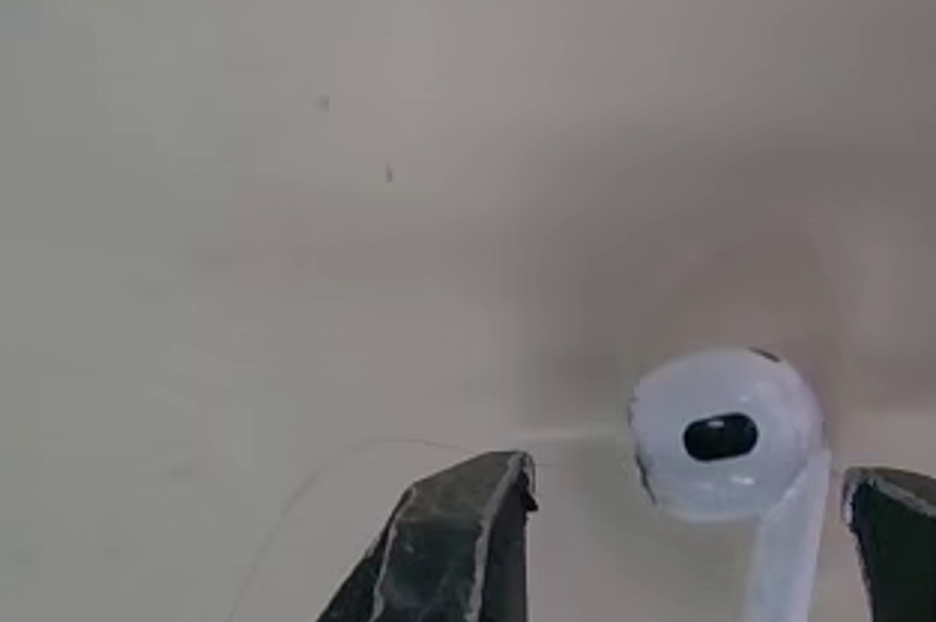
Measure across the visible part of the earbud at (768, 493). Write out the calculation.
Actual size: about 1.5 cm
Opposite edges: (667, 512), (829, 482)
Apparent size = sqrt((829 - 667)^2 + (512 - 482)^2) = 165 px
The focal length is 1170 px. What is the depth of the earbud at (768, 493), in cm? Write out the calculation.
Distance from the camera = focal length * actual size / apparent size = 1170 * 1.5 / 165 = 10.6 cm
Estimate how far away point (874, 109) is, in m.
0.104
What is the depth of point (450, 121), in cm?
10.5
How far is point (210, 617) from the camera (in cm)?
12.7
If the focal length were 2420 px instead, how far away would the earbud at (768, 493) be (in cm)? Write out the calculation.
Distance from the camera = focal length * actual size / apparent size = 2420 * 1.5 / 165 = 22.0 cm
